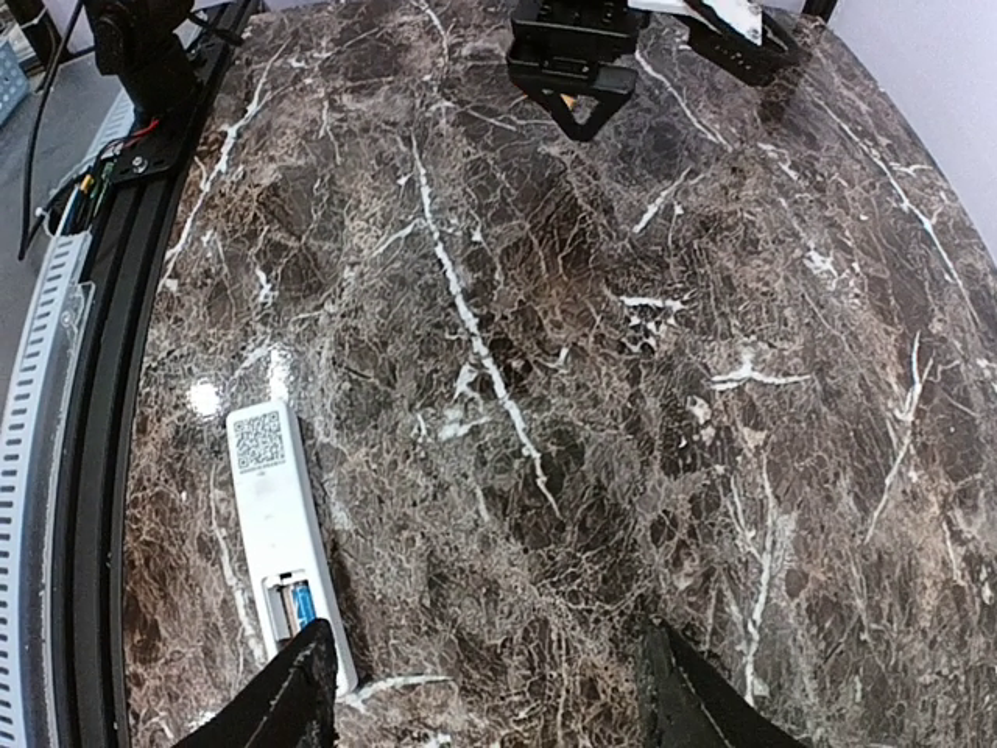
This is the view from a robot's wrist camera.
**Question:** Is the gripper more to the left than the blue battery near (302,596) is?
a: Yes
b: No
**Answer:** b: No

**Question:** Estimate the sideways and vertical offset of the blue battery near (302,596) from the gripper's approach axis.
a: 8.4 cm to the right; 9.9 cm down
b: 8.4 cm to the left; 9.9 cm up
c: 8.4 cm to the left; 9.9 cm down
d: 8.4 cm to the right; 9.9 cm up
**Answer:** c: 8.4 cm to the left; 9.9 cm down

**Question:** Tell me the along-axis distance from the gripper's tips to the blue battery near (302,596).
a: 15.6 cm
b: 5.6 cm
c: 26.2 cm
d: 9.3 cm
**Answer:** d: 9.3 cm

